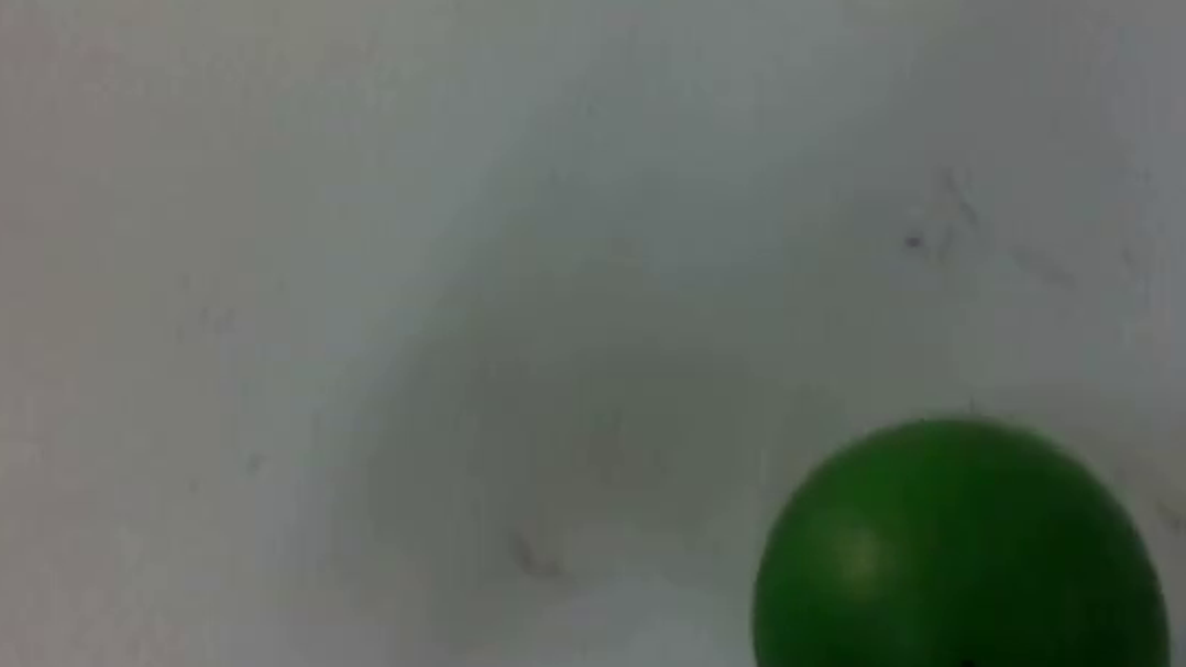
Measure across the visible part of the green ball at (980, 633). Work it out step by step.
Physical size ≈ 4.3 cm
Endpoints: (755, 633), (1167, 633)
Size in pixels = 1167 - 755 = 412 px
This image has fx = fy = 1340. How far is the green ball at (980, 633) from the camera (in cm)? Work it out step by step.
Distance from the camera = focal length · physical size / size in pixels = 1340 · 4.3 / 412 = 14.0 cm
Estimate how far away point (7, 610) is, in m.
0.171
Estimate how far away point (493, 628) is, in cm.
17.5
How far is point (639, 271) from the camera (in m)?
0.176
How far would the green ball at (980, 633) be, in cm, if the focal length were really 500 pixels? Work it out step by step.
Distance from the camera = focal length · physical size / size in pixels = 500 · 4.3 / 412 = 5.2 cm
